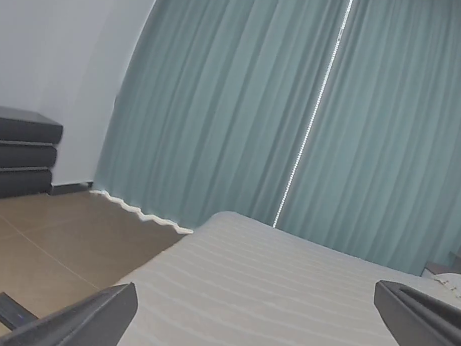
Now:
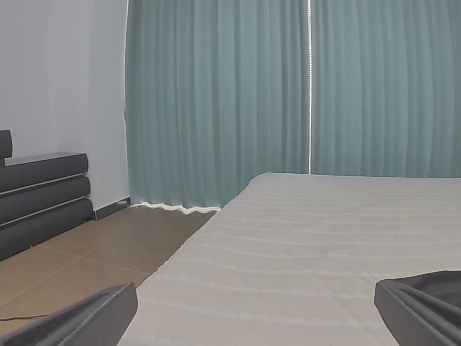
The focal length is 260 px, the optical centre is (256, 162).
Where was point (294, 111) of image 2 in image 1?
[281, 158]
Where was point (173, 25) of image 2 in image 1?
[194, 30]
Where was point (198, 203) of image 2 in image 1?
[157, 212]
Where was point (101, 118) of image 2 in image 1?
[90, 96]
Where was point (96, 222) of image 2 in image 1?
[50, 197]
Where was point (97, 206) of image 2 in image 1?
[56, 181]
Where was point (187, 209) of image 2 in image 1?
[144, 214]
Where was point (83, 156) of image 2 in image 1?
[59, 127]
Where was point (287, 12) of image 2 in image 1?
[309, 58]
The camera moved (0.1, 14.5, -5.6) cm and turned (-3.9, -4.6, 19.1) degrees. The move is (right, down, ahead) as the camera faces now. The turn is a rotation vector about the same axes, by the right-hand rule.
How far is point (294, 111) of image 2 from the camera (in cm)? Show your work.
Match in image 1: (281, 158)
Lens distortion: small
Corrected for the turn = (281, 158) rotated by (3.9, 4.6, -19.1) degrees = (296, 129)
Shift in y = 129 − 111 = 18 px
Pixels from centre = 129 − 162 = -33 px
Depth = (focal length × move down − pixels from centre × move ahead) / shift = (260 × 14.5 − (-33) × (-5.6)) / 18 = (3770 − 184.8) / 18 = 3585.2 / 18 = 199.2 cm
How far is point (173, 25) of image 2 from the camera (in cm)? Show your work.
Match in image 1: (194, 30)
Lens distortion: too large to triangulate
Estimated depth ≈ 205.6 cm
